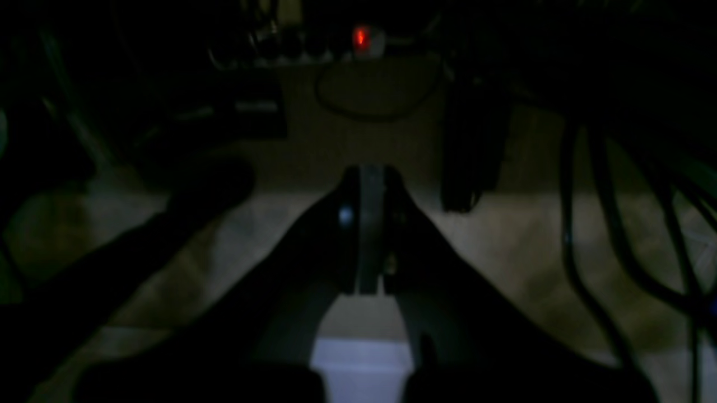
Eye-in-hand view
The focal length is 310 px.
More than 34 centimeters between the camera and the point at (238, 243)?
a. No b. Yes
b
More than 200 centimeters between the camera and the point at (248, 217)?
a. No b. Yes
a
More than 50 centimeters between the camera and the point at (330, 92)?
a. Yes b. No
a
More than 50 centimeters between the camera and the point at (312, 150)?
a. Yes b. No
a
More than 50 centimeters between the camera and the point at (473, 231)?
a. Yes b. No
a
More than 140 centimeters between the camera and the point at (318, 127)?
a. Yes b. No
b
